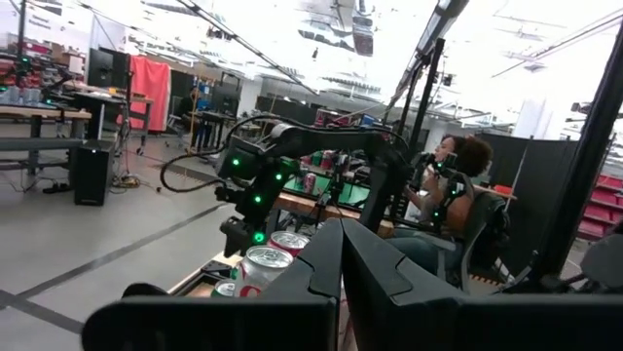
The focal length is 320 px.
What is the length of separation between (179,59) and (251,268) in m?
5.894

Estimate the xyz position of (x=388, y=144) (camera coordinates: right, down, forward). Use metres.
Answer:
(0.159, -0.070, 0.667)

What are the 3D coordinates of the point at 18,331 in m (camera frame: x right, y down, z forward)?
(-1.417, 0.738, 1.503)

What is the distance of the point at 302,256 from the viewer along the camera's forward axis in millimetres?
74

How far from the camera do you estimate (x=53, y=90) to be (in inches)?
126.40

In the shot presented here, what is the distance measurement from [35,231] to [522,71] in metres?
5.919

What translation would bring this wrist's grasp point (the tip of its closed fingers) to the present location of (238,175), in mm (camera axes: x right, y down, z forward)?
(-142, -23, 443)

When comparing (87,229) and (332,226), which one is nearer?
(332,226)

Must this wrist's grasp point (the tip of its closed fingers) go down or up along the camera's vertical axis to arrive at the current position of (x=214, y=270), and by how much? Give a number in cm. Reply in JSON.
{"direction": "down", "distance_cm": 22.2}

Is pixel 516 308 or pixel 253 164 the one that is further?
pixel 253 164

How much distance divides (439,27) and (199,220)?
114.00 inches

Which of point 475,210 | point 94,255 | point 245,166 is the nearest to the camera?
point 245,166

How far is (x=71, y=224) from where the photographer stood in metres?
2.613

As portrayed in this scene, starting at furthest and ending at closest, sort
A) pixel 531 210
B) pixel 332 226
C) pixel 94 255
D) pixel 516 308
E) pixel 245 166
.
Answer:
pixel 531 210 > pixel 94 255 > pixel 245 166 > pixel 332 226 > pixel 516 308

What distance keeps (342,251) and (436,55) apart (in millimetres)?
1802

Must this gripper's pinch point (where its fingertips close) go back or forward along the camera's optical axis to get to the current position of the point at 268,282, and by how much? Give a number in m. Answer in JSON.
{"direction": "forward", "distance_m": 0.223}

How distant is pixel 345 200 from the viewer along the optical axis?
1991 millimetres

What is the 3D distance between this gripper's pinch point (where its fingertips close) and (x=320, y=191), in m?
1.895

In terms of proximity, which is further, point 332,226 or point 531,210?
point 531,210

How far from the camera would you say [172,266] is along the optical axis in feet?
7.754

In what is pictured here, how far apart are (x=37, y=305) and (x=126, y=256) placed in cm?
66.8

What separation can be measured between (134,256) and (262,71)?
12.765 feet

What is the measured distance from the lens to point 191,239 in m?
2.856

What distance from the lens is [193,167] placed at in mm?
5165

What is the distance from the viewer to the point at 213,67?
5435mm

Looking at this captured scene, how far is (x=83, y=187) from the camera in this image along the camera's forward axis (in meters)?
3.034

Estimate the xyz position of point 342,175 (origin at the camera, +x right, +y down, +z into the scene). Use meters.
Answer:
(0.188, -0.014, 2.070)
